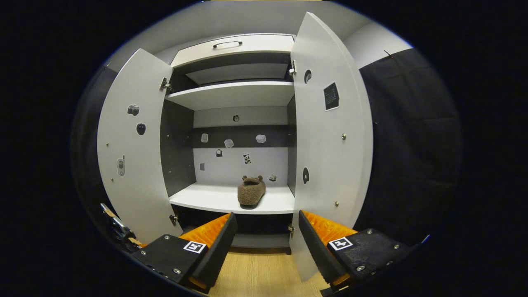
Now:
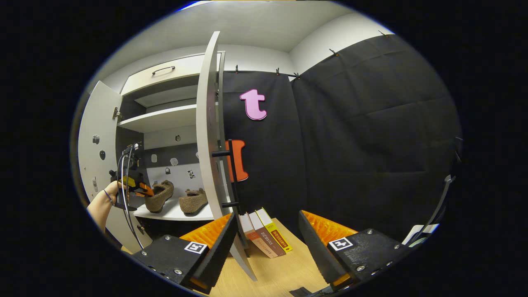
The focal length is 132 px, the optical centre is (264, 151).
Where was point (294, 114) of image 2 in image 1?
hidden
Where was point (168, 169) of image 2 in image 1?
[220, 151]
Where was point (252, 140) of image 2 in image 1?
hidden
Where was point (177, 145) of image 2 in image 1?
[235, 126]
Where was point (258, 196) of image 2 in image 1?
hidden
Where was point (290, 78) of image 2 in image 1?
hidden
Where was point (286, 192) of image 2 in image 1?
hidden
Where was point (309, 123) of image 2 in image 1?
hidden
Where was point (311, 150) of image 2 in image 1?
hidden
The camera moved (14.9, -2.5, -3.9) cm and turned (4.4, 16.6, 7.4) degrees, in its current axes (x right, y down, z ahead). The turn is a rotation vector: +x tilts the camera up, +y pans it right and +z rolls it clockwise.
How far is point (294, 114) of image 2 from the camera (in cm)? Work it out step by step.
Match in image 1: hidden, so can't triangulate
Estimated depth ~ 111.7 cm
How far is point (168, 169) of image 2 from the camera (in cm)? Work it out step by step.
Match in image 1: (220, 151)
Lens distortion: too large to triangulate
Estimated depth ~ 59.5 cm
